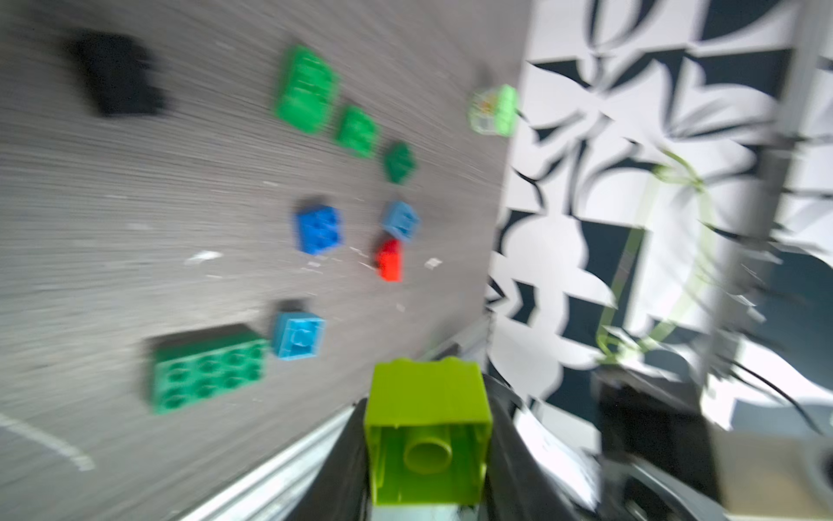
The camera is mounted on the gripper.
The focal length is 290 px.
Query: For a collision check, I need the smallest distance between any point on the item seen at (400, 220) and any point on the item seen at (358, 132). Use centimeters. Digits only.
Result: 5.7
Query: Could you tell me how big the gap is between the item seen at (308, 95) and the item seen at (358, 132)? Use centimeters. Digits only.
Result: 2.4
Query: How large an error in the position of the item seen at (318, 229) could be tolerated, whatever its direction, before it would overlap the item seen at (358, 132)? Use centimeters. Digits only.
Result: 5.2
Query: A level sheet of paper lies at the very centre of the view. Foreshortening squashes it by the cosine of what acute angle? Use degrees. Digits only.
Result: 58
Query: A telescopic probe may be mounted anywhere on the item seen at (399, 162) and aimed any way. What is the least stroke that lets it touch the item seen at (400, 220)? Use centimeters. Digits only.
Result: 1.9
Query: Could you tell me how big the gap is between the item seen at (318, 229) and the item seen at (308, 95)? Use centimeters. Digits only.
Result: 5.7
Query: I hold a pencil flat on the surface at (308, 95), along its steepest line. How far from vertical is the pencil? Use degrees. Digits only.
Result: 85
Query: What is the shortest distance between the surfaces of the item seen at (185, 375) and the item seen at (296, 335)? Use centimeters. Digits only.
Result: 1.6
